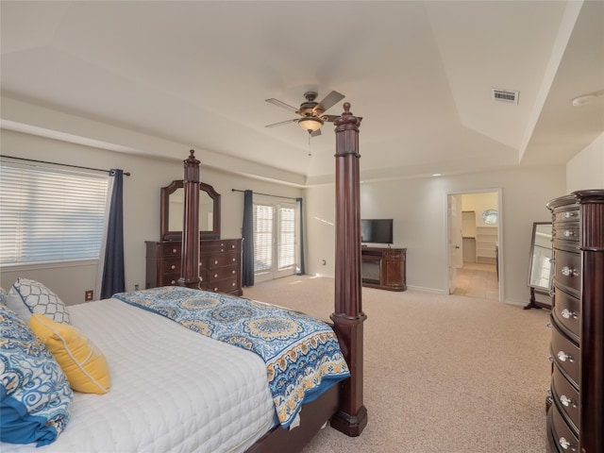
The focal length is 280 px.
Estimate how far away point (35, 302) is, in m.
1.56
